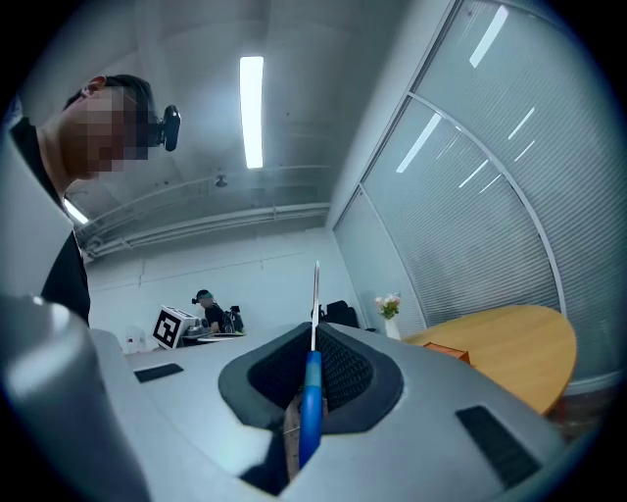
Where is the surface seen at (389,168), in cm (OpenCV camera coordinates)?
(73.9, -80.7, 124.5)

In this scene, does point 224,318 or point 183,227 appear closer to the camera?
point 224,318

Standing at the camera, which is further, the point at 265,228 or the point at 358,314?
the point at 265,228

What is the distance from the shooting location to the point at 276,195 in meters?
2.756

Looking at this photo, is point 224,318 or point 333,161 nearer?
point 224,318

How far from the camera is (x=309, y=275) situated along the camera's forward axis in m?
2.495

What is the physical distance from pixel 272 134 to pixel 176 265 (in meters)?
2.777

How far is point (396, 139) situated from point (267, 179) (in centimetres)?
214.0

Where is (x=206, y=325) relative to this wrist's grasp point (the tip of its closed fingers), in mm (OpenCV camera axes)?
(-207, 95, 132)

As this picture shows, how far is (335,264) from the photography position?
2.640 meters

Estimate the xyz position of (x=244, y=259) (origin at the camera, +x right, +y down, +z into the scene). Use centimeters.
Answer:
(-119.8, 14.9, 242.2)

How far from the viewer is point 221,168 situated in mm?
2181

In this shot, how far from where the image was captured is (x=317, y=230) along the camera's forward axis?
9.523 ft

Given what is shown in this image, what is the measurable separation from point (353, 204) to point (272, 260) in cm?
158.6

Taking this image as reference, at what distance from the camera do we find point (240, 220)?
2177mm

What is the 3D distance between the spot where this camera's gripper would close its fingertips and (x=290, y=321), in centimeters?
230.7

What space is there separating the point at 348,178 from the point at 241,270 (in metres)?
2.187

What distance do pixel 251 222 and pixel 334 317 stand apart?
2.005 meters

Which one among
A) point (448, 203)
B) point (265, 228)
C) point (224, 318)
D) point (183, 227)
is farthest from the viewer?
point (265, 228)

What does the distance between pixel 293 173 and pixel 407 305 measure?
2.736 meters

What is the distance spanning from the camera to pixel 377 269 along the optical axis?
5.589 ft

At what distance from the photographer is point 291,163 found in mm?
2464

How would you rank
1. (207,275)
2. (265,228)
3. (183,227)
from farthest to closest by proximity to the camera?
(265,228)
(207,275)
(183,227)

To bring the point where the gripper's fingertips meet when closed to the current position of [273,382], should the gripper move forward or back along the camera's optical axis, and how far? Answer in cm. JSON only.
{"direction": "back", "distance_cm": 3.8}

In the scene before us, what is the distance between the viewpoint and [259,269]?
239.8 centimetres

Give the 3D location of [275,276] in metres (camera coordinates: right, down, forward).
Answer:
(-0.629, 0.436, 2.393)

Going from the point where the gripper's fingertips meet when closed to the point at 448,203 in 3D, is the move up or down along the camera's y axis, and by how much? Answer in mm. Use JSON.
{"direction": "up", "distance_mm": 389}
